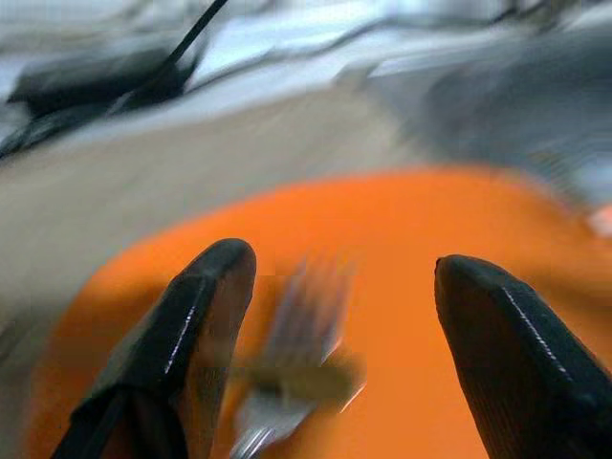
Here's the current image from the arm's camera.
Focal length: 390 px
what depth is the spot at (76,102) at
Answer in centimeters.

31.8 centimeters.

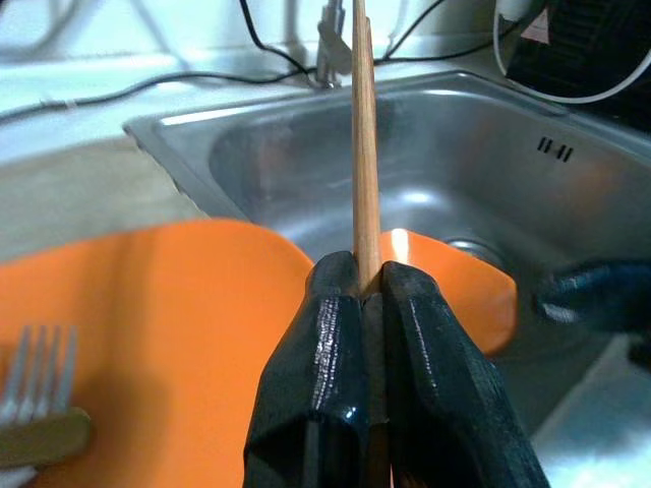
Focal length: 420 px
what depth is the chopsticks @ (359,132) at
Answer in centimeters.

12.1 centimeters.

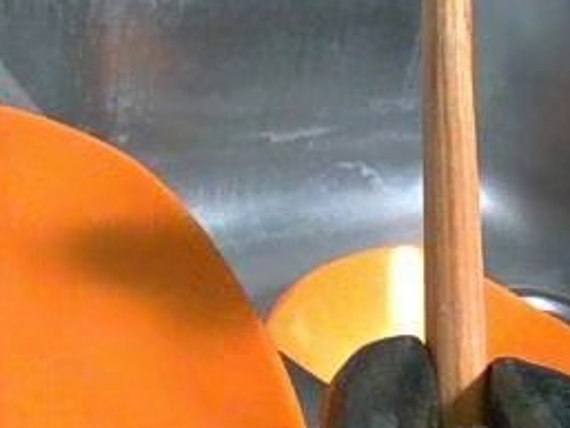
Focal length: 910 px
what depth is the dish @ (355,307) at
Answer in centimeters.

47.9 centimeters.

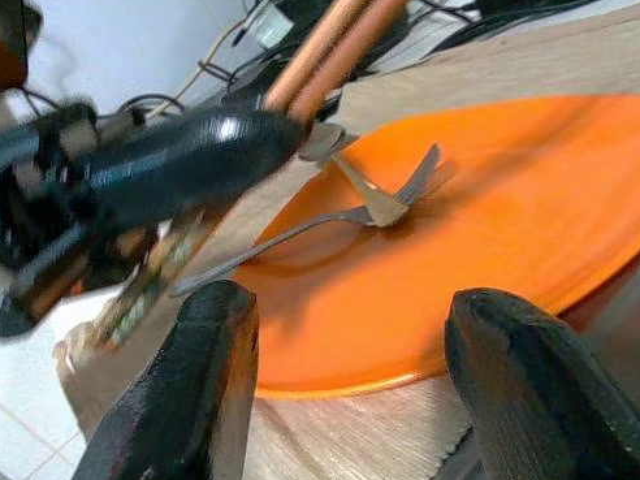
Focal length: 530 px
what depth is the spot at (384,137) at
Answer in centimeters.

35.3 centimeters.

